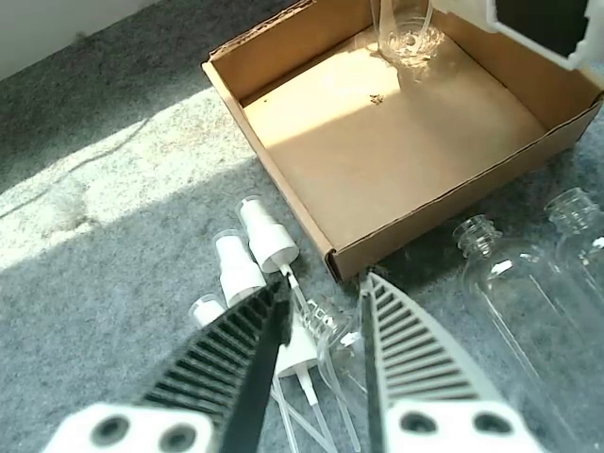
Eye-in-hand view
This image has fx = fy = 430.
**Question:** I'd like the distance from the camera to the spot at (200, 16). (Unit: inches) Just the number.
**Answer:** 13.3

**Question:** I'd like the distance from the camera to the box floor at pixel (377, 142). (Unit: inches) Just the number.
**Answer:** 10.0

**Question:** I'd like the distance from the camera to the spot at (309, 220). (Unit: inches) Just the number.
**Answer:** 7.7

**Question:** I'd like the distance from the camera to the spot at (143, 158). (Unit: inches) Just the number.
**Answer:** 11.5

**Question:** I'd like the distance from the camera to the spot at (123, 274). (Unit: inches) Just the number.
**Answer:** 10.1

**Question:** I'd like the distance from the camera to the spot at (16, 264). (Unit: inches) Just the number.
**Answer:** 10.9

